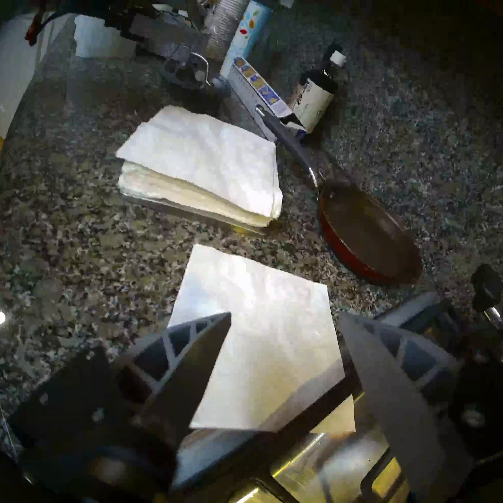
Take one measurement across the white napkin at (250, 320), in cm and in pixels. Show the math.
Real size ≈ 16.8 cm
Edges: (237, 256), (273, 430)
Apparent size = sqrt((273 - 237)^2 + (430 - 256)^2) = 178 px
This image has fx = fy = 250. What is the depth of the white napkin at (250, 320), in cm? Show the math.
Distance = focal length * real size / apparent size = 250 * 16.8 / 178 = 23.6 cm
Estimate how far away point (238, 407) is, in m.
0.171
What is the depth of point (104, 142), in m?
0.279
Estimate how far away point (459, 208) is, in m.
0.418
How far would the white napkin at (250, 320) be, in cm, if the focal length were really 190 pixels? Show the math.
Distance = focal length * real size / apparent size = 190 * 16.8 / 178 = 17.9 cm
